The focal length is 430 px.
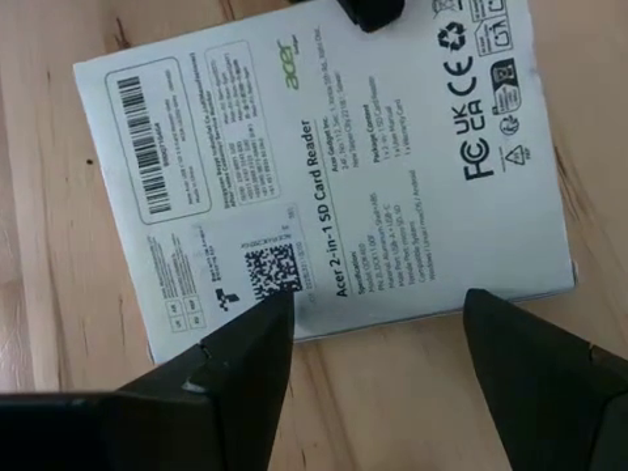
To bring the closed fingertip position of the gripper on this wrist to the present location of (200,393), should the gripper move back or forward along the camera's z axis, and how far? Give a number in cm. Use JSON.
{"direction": "back", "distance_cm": 4.7}

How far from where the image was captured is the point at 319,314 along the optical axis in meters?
0.11

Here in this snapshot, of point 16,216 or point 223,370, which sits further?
point 16,216

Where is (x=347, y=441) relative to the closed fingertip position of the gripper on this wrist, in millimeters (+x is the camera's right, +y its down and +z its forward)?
(-10, 39, 12)

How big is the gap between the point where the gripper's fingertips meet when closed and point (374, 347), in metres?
0.02

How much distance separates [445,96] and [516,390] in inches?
2.68

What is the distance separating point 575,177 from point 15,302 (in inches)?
7.38

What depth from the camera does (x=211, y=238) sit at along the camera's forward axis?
4.29 inches

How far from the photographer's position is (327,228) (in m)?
0.10

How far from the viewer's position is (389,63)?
102mm

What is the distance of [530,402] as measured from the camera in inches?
2.85

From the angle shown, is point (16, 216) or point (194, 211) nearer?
point (194, 211)

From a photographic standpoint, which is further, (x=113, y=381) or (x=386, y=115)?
(x=113, y=381)

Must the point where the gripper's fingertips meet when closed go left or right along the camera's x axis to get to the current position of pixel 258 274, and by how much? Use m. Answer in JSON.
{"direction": "left", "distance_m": 0.034}

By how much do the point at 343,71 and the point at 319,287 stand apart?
54 millimetres

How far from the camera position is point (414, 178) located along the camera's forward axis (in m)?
0.10

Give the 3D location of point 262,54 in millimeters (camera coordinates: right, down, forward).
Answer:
(-12, -44, 105)

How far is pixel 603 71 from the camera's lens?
0.12 m

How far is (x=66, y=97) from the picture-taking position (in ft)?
0.55

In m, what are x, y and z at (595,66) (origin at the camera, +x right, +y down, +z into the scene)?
(0.087, -0.052, 0.123)

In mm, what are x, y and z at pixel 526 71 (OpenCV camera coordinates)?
(51, -39, 97)

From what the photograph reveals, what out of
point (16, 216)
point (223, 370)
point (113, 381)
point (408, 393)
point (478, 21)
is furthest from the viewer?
point (16, 216)

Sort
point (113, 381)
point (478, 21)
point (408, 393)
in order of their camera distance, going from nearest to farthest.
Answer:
point (478, 21), point (408, 393), point (113, 381)

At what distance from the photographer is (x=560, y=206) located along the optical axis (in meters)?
0.10

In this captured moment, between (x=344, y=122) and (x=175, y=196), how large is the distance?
46mm

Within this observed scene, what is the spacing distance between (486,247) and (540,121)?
34 mm

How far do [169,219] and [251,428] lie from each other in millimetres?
57
